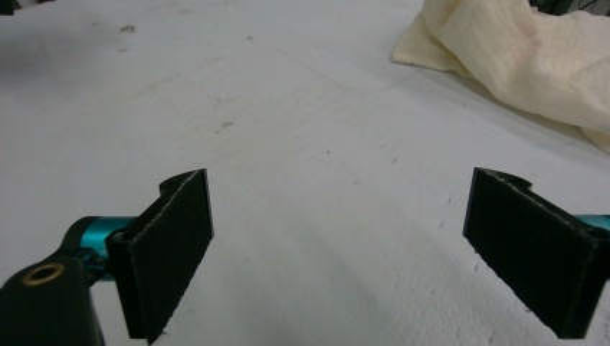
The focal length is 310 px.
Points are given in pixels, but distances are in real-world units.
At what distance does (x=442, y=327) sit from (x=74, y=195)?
0.739ft

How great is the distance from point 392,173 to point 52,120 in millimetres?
272

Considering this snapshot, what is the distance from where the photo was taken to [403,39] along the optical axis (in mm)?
303

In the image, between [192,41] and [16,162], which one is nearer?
[16,162]

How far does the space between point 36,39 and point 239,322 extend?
42.0cm

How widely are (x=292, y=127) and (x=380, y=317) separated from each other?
0.14 metres

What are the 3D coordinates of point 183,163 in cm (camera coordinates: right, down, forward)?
(-8.3, -0.6, 21.4)

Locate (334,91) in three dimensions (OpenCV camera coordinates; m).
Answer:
(0.025, -0.068, 0.262)

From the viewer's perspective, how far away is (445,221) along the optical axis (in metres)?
0.17

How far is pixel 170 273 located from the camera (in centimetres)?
7.5

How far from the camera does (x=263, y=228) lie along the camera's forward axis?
0.578 ft

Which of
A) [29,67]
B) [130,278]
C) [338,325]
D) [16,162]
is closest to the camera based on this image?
[130,278]

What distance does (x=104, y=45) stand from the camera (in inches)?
13.49

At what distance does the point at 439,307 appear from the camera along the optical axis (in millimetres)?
143

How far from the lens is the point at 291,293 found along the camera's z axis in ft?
0.49

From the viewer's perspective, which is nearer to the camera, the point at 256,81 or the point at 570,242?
the point at 570,242

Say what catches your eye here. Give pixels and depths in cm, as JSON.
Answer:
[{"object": "cloth", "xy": [518, 58], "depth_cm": 22.5}]

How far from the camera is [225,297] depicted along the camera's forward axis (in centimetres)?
15.1
